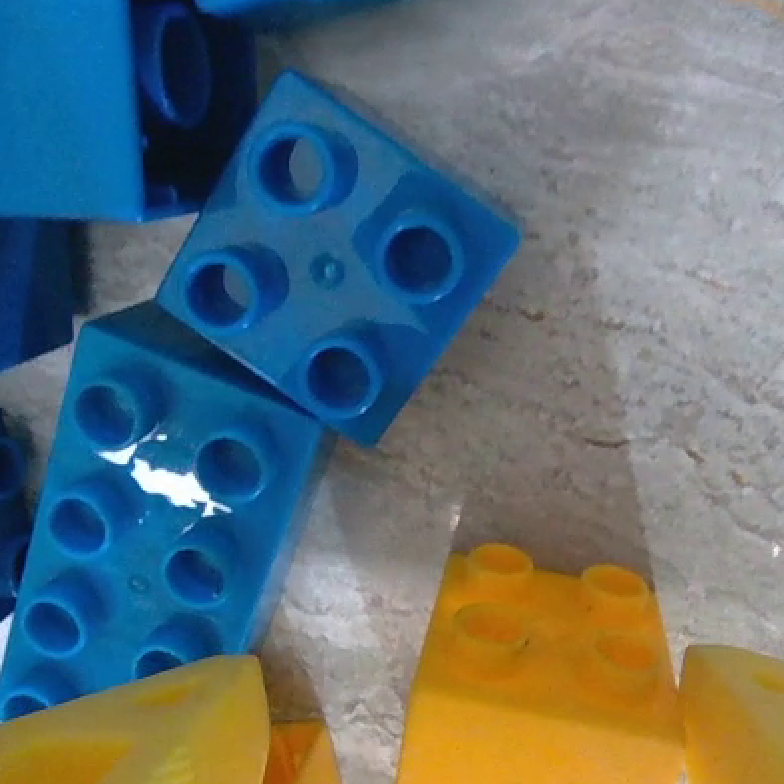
To shift the view from the yellow-orange studded plastic brick at pixel <532, 701> toward the square blue brick at pixel <333, 293>, should the camera pan right or left?
left

If you packed items into a bag while scanning the picture left to right, would the square blue brick at pixel <333, 293> go in after the yellow-orange studded plastic brick at pixel <532, 701>?
no

